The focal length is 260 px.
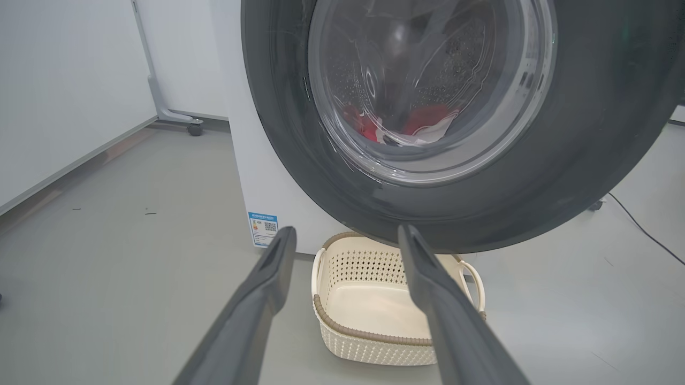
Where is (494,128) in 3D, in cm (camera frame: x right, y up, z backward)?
(23.2, 11.5, -39.7)

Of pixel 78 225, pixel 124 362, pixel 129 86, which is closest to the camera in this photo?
pixel 124 362

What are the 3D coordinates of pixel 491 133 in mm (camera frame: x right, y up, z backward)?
(229, 109, -402)

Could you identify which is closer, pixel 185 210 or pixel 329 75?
pixel 329 75

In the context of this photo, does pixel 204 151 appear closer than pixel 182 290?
No

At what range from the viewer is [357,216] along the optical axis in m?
0.427

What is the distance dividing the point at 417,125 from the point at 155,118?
0.945 metres

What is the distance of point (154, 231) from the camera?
22.22 inches

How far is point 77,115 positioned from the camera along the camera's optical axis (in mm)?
668

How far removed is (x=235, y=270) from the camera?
1.766 feet

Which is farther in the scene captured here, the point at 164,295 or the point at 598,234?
the point at 598,234

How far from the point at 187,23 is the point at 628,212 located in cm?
160.0

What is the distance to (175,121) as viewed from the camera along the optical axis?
0.921 m

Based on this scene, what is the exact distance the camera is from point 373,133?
45.0 cm

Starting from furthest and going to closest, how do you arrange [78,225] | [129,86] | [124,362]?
[129,86], [78,225], [124,362]

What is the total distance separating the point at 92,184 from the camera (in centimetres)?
62.7

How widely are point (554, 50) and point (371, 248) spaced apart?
406 mm

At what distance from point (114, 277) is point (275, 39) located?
0.502 m

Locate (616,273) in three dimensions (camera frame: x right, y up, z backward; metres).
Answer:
(0.763, -0.197, -0.693)

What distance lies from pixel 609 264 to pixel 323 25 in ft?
3.169

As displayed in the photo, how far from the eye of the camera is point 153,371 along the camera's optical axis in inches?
14.69

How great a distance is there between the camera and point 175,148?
82.6 cm

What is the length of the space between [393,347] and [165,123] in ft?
3.429
